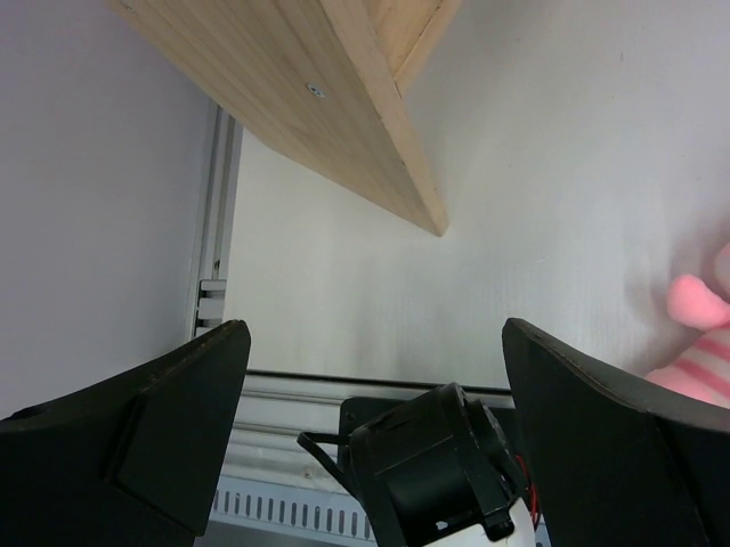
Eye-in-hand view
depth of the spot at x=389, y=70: 7 in
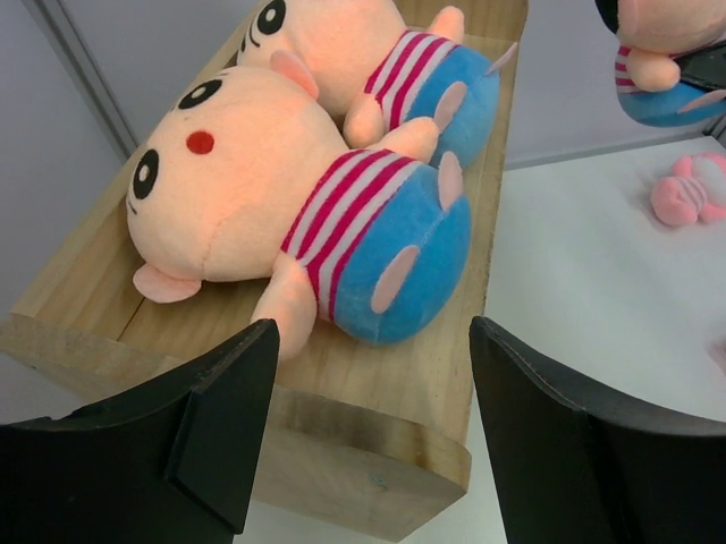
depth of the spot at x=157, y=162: 8 in
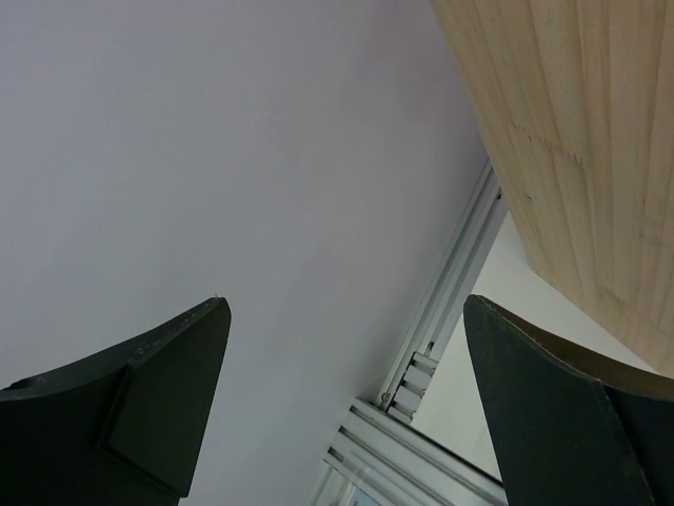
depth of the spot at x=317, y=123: 14 in
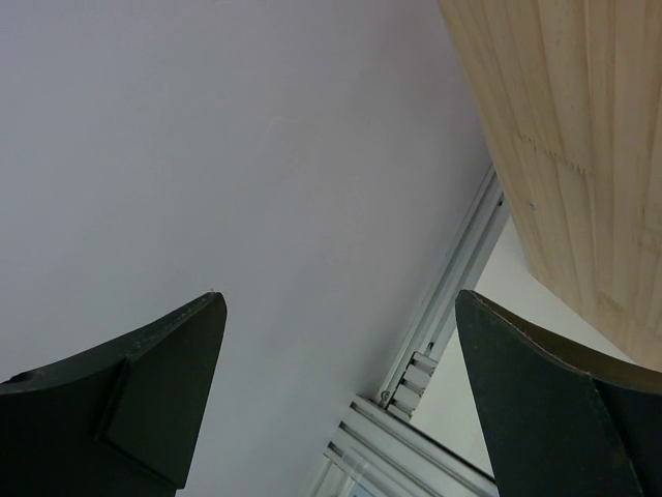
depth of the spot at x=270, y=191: 14 in
